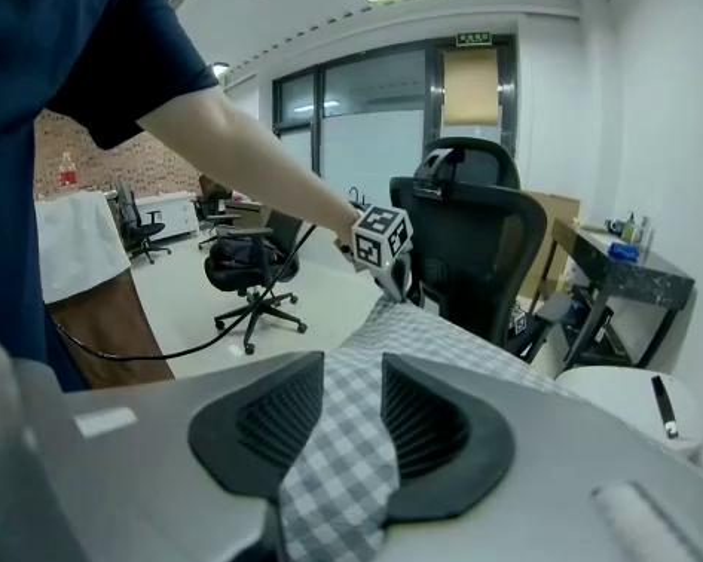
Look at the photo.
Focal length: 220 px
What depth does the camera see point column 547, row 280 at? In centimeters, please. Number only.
146.9
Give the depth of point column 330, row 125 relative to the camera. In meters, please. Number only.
2.682
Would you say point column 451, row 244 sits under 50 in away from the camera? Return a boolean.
True
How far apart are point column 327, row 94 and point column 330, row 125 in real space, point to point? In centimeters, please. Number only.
48.2
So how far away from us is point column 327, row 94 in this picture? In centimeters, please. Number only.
250.6
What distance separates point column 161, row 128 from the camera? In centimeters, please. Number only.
16.9
